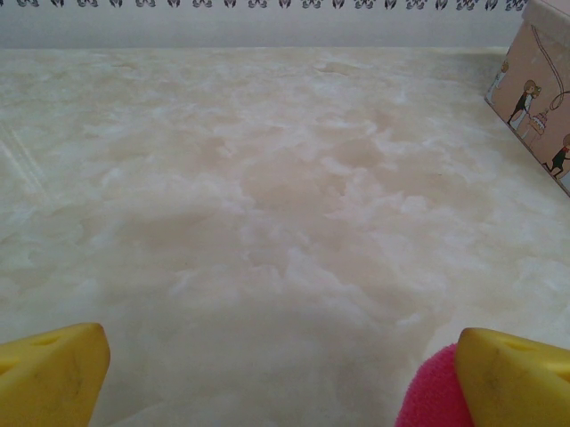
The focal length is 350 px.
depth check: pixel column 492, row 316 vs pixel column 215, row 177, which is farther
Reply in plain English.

In terms of distance to the camera, between pixel column 492, row 316 and pixel column 215, row 177 the larger belongs to pixel column 215, row 177.

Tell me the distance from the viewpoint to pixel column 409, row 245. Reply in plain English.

Pixel column 409, row 245 has a depth from the camera of 20.6 centimetres.

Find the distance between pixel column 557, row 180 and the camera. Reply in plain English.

The photo places pixel column 557, row 180 at a depth of 24.9 centimetres.

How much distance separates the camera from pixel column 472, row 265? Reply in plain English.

Looking through the camera, pixel column 472, row 265 is about 19.8 centimetres away.

